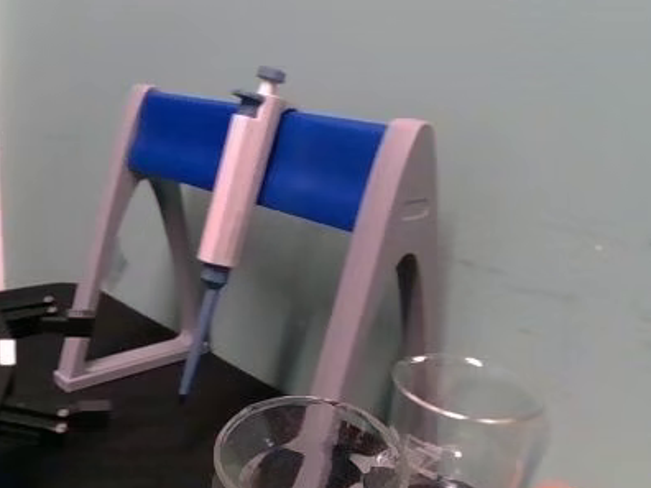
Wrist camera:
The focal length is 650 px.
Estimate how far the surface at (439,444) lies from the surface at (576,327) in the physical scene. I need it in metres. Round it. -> 0.12 m.
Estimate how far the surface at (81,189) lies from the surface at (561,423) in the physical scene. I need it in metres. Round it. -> 0.66 m.
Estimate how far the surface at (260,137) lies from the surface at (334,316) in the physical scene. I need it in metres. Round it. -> 0.13 m.
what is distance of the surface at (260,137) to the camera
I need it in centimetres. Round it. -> 43 cm.
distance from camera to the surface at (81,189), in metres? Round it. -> 0.84 m.
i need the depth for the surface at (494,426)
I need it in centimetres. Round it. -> 37 cm.
